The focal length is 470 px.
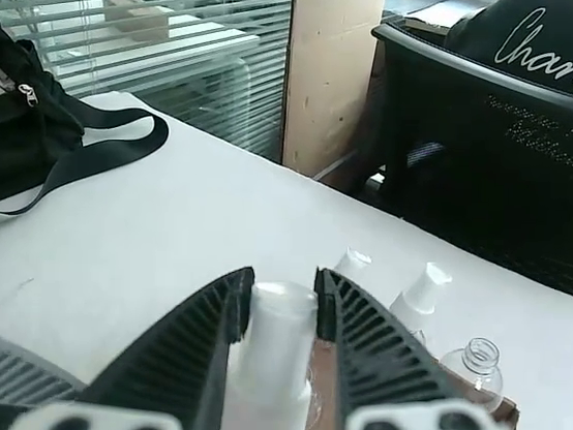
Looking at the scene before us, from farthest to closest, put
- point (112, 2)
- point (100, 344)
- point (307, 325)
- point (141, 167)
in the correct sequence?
1. point (112, 2)
2. point (141, 167)
3. point (100, 344)
4. point (307, 325)

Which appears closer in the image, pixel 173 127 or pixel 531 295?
pixel 531 295

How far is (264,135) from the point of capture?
1.282 m

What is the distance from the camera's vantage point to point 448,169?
2.112 feet

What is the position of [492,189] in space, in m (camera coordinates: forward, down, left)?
(0.624, -0.034, -0.279)

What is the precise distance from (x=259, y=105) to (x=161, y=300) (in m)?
0.872

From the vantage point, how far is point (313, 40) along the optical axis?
1.222 meters

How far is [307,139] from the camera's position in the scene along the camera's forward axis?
142.4cm

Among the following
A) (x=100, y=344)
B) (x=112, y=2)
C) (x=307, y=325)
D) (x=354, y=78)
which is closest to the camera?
(x=307, y=325)

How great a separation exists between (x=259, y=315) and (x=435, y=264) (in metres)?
0.403

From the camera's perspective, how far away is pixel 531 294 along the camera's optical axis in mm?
479

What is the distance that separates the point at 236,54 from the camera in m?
1.072

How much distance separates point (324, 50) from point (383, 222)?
875 millimetres

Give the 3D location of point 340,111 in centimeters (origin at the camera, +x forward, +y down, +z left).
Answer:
(152.0, -34.2, -17.8)

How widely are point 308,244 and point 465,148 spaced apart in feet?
0.867

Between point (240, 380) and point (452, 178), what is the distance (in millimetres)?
578

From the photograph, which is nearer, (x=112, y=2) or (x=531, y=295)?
(x=531, y=295)

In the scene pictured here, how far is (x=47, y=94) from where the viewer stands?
54.6 cm

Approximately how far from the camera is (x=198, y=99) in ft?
3.437

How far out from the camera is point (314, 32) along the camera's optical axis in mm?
1210

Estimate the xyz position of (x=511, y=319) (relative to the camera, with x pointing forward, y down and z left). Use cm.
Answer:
(44.9, 10.1, -21.7)

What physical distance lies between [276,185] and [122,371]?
49.1 centimetres

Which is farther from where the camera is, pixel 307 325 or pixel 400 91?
pixel 400 91
